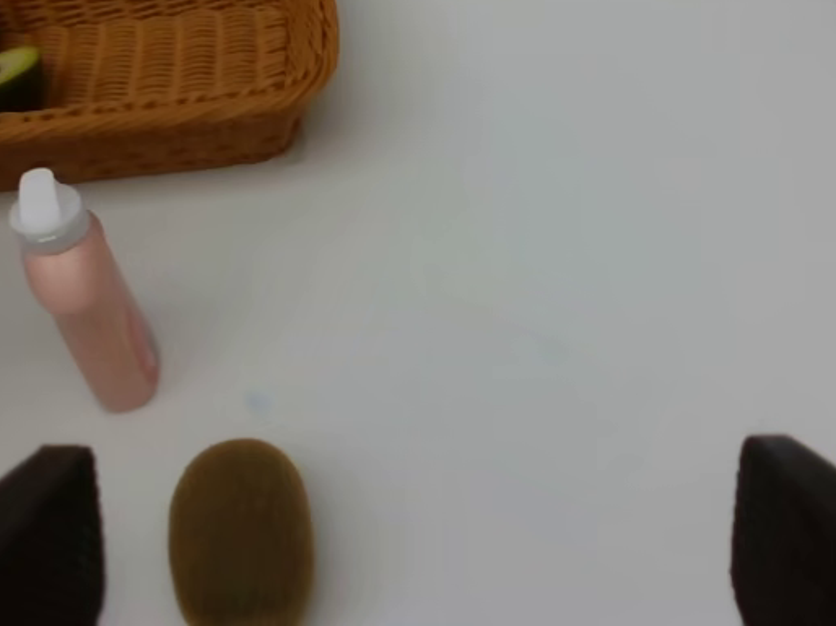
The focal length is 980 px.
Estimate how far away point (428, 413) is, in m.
0.429
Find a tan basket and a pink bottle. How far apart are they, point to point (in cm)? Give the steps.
Tan basket: at (184, 25), depth ≈ 63.0 cm
Pink bottle: at (72, 272), depth ≈ 37.4 cm
Offset across the image ≈ 15.1 cm
Depth offset = 63.0 - 37.4 = 25.6 cm
Straight-line distance = √(offset across the image² + depth offset²) = √(15.1² + 25.6²) = 29.7 cm
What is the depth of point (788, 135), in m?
0.522
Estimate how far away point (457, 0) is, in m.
0.627
